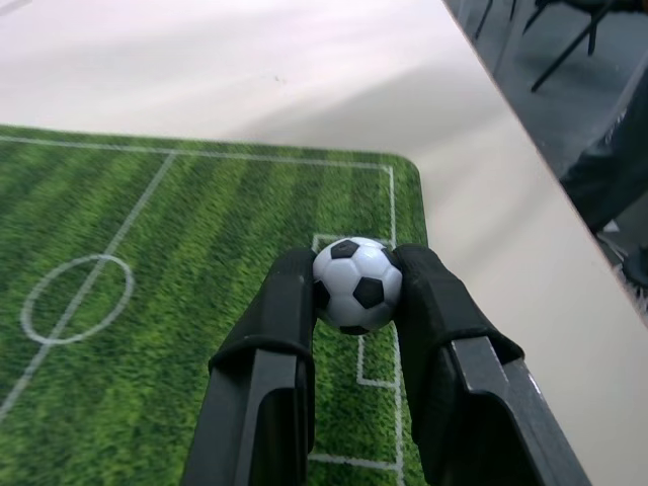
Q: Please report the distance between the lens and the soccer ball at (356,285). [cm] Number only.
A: 8.3
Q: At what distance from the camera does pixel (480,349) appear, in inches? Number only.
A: 2.5
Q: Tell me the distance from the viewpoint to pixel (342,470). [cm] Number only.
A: 9.8
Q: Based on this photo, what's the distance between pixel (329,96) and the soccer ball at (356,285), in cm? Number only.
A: 19.6
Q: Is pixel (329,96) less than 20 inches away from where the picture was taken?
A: yes
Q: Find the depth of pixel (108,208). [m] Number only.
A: 0.178
